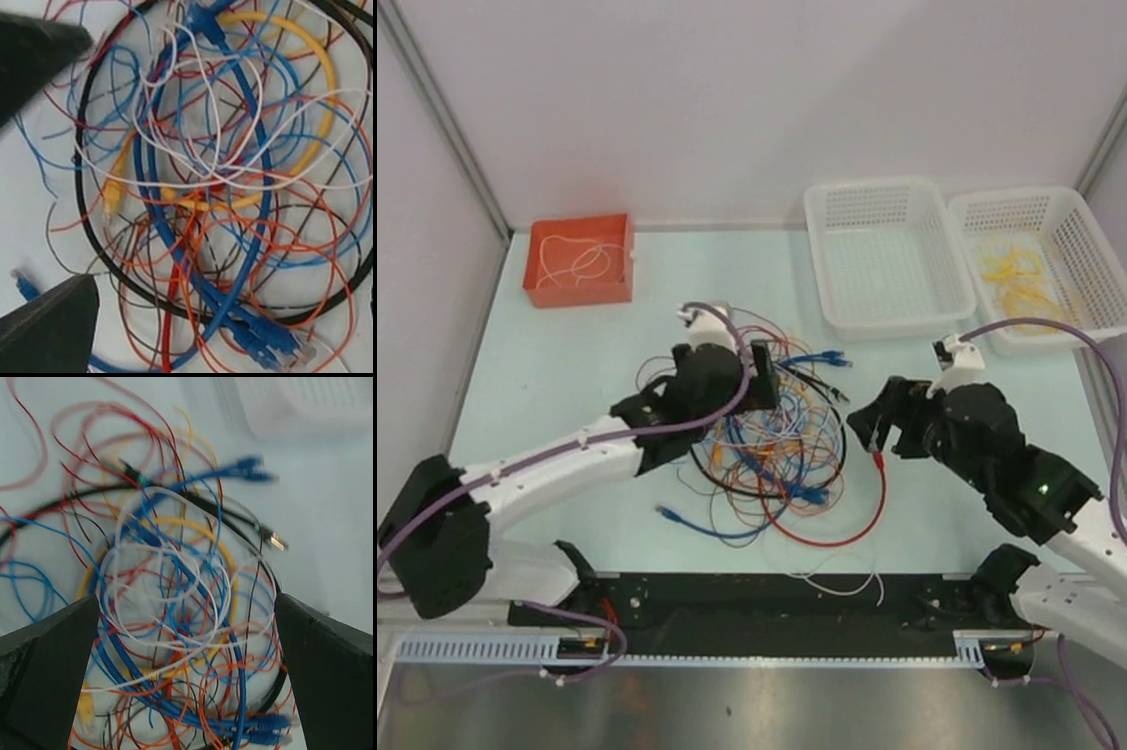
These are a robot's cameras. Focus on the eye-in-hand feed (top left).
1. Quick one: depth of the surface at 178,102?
41.7 cm
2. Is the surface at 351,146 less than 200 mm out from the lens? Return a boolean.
false
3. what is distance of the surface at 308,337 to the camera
32.4 cm
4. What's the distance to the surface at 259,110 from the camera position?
35.6 cm
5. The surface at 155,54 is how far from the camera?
44.6 cm
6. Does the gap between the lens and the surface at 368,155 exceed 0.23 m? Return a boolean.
true
